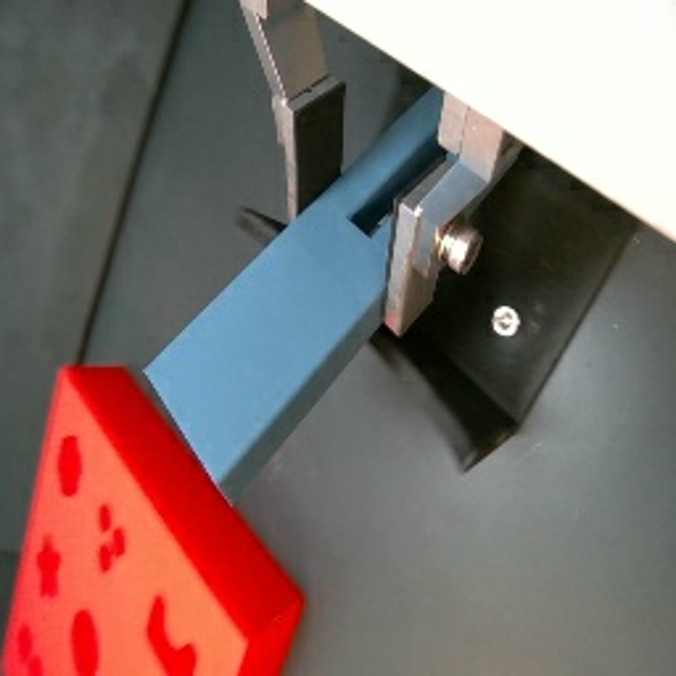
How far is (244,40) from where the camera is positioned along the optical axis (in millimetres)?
286

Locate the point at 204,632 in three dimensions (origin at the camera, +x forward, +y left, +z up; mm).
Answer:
(219, 67, -117)

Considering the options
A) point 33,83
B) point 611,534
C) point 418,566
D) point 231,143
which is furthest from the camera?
point 33,83

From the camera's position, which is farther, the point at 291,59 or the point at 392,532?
the point at 392,532

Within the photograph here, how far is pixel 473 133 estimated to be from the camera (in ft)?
0.344

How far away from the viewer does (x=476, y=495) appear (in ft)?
0.627

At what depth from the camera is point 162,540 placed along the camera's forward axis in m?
0.242

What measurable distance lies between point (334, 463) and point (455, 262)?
0.140 meters

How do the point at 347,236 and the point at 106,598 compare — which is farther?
the point at 106,598

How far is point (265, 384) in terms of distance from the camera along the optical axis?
0.131 meters

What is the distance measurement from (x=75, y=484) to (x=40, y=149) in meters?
0.205

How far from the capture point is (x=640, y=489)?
0.157 meters

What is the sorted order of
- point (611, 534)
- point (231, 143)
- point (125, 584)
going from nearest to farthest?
point (611, 534), point (125, 584), point (231, 143)

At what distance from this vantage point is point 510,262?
17.8 centimetres

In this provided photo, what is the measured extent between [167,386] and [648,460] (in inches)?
6.95

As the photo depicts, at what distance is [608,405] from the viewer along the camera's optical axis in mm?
163

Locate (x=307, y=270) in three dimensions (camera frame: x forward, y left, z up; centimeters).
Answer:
(14.9, 0.8, 1.9)

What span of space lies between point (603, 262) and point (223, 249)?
0.227 meters

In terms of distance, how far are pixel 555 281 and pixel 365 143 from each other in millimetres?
114

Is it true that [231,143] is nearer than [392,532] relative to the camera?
No

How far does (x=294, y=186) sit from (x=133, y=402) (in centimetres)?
23.4

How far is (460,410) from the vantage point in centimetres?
14.2

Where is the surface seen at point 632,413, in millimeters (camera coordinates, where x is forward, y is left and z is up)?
(159, -117, -21)
